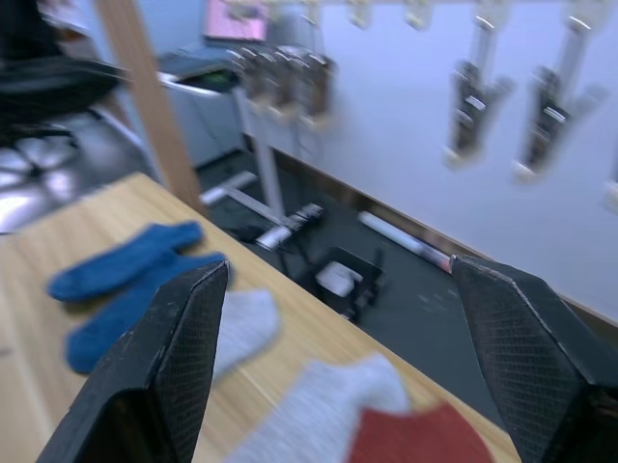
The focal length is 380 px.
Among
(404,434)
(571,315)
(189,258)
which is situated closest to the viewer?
(571,315)

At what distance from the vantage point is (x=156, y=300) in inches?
3.00

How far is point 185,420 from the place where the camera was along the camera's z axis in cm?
7.1

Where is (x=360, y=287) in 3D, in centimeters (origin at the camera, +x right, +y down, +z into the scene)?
(15.4, 17.7, 113.6)

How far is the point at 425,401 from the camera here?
0.283 m

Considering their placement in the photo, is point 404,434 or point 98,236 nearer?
point 404,434

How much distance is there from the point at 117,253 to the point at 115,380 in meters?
0.452

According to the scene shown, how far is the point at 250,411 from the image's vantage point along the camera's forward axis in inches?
11.82

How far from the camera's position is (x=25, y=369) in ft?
1.187

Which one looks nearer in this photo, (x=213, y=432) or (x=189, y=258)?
(x=213, y=432)

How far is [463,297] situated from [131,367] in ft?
0.264

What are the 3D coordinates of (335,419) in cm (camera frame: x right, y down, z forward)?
(1.9, 14.2, 28.0)

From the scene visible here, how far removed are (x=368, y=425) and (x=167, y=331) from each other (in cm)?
25.0

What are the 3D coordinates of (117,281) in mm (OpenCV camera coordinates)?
(-214, 58, 417)

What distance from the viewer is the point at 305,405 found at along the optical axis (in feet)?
0.961

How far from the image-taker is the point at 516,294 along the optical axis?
0.074 metres

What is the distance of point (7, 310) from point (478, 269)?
1.683 ft

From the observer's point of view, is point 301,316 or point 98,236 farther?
point 98,236

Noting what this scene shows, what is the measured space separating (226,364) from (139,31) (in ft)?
1.326

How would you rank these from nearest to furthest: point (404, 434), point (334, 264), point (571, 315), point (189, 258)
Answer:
1. point (571, 315)
2. point (404, 434)
3. point (189, 258)
4. point (334, 264)

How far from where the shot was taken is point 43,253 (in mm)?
493

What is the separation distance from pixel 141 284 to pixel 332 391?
0.247m

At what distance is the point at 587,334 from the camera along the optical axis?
63 mm
